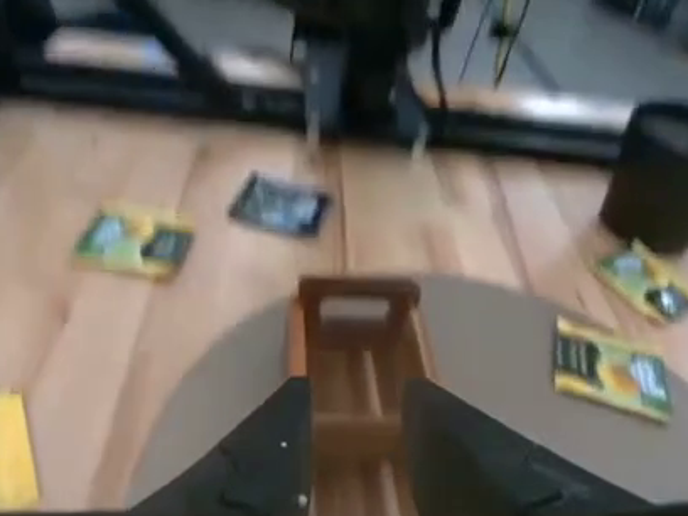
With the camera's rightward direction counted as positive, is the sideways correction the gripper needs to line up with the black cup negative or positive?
Positive.
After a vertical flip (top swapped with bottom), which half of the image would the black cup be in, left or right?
Right.
